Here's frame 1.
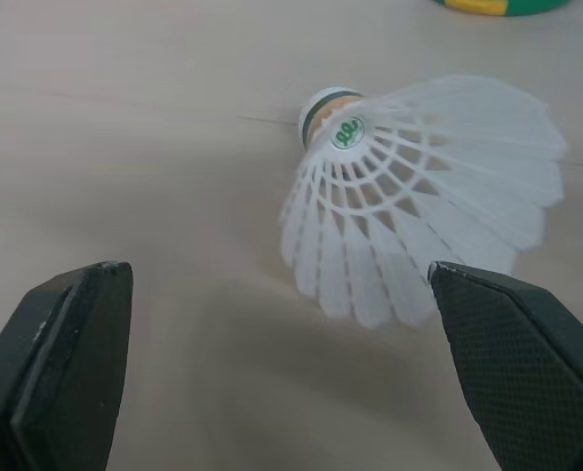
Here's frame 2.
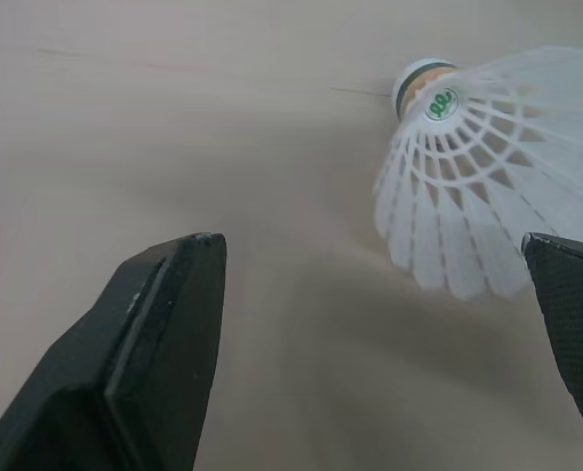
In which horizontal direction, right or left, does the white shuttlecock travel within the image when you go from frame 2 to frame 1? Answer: Left.
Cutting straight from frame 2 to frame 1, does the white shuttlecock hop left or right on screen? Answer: Left.
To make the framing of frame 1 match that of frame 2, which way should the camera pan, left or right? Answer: Left.
